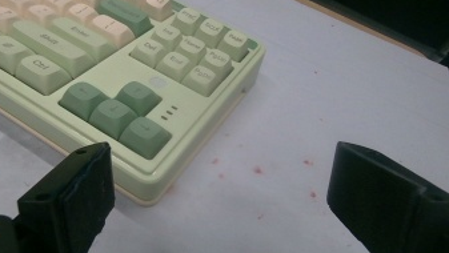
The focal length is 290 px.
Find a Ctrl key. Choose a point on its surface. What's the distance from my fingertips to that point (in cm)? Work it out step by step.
Where the fingertips would meet: at (220, 167), depth: about 11.2 cm
Ctrl key: at (40, 73), depth: about 14.6 cm
Ahead = object depth - fingertip depth = 14.6 - 11.2 = 3.4 cm
Right of the fingertips: about -8.8 cm
Down from the fingertips: about -4.5 cm
Total distance = sqrt(ahead^2 + right^2 + down^2) = sqrt(3.4^2 + (-8.8)^2 + (-4.5)^2) = 10.5 cm
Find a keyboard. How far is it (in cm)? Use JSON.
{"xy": [109, 67], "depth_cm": 17.0}
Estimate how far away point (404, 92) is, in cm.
30.2
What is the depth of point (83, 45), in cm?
17.0
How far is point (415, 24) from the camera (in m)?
1.36
